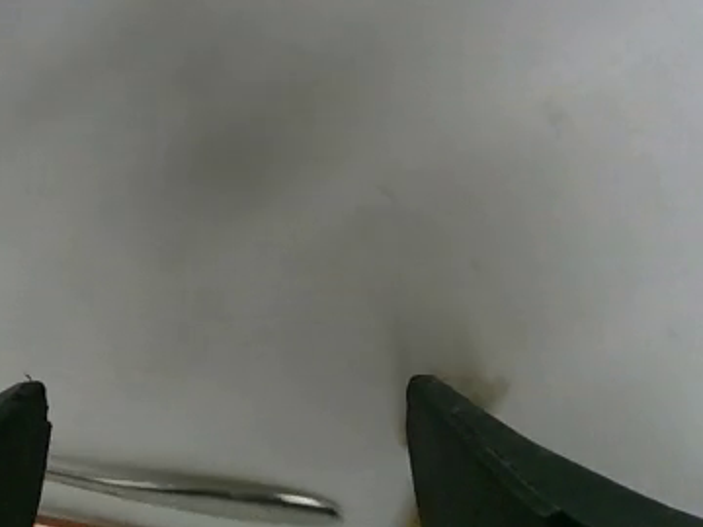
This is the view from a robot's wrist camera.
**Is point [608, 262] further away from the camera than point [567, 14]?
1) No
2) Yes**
2) Yes

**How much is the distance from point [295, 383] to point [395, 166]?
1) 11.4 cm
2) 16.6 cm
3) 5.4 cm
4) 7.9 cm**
4) 7.9 cm

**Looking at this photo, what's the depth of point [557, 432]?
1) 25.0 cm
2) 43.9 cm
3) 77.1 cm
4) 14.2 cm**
1) 25.0 cm

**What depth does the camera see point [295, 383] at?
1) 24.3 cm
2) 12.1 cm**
1) 24.3 cm

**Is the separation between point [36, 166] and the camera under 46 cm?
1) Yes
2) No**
1) Yes

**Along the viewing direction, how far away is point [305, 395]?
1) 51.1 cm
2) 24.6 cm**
2) 24.6 cm

